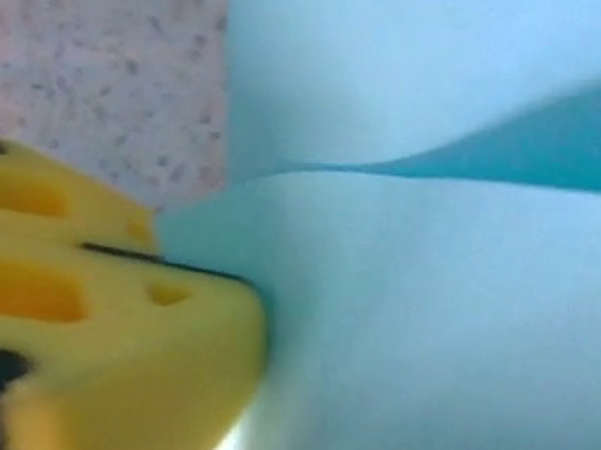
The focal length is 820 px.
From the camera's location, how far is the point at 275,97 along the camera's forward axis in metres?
0.095

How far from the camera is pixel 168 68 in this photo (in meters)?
0.109

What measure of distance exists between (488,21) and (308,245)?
27 millimetres

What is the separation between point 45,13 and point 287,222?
2.57 inches

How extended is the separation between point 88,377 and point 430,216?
33mm

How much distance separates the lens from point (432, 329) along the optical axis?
0.243 ft

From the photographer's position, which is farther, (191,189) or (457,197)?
(191,189)

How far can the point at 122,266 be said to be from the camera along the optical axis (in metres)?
0.083

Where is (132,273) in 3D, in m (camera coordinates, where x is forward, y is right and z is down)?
(0.083, -0.017, 0.005)

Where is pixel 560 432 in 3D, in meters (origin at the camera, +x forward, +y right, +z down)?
(0.067, 0.021, 0.017)

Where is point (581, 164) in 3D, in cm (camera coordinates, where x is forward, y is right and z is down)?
(7.1, 2.2, -0.5)

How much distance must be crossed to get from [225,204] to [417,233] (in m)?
0.026

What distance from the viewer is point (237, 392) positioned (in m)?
0.090

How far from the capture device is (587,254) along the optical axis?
0.215 feet

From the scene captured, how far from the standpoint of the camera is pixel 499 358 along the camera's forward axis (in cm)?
7.0

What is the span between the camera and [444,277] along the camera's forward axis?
74 mm

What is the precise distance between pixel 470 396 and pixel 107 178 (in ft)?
0.227

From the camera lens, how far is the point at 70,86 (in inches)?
4.99

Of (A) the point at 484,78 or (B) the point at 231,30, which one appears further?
(B) the point at 231,30

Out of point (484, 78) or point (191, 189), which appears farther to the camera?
point (191, 189)
